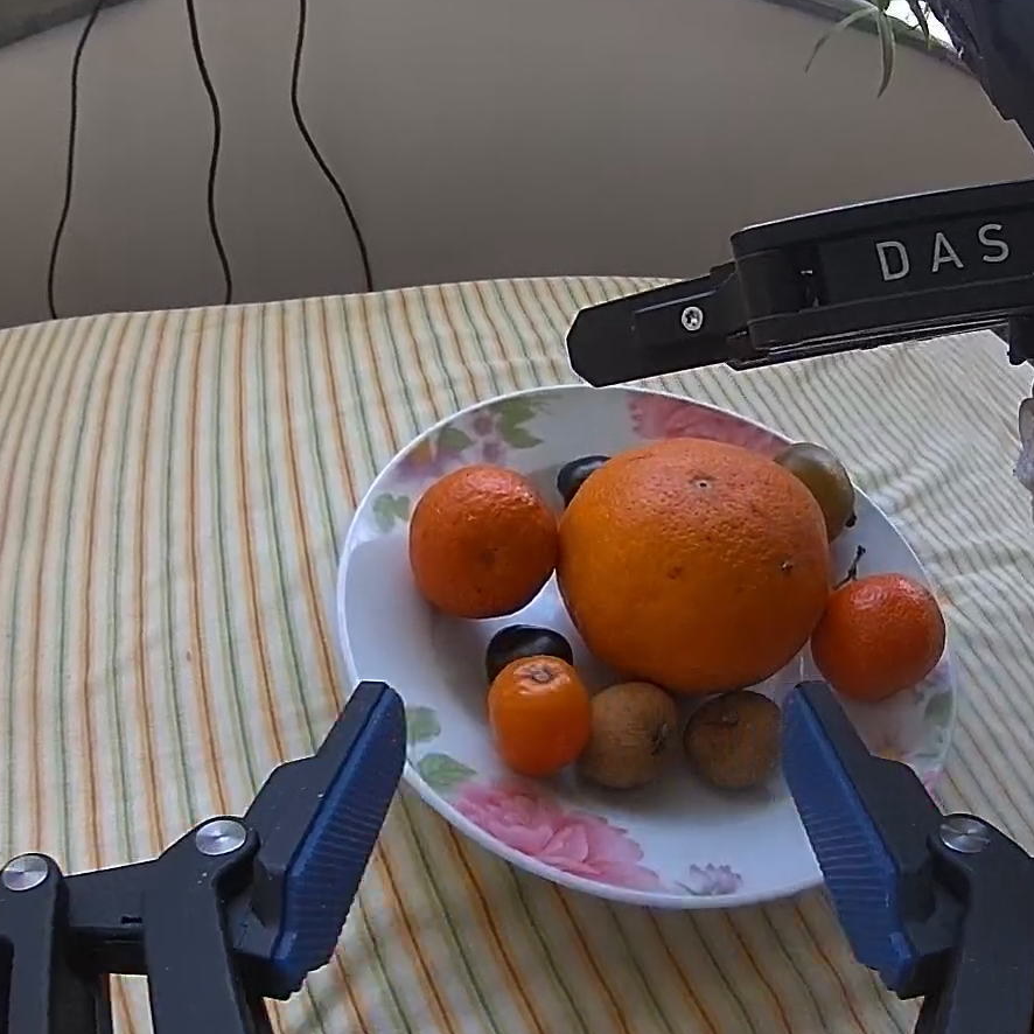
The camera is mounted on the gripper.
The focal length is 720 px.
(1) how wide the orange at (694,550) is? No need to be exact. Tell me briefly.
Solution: 68 mm wide.
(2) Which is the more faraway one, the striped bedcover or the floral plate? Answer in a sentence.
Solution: That's the striped bedcover.
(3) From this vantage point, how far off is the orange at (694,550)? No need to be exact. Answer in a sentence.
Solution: It's 165 mm away.
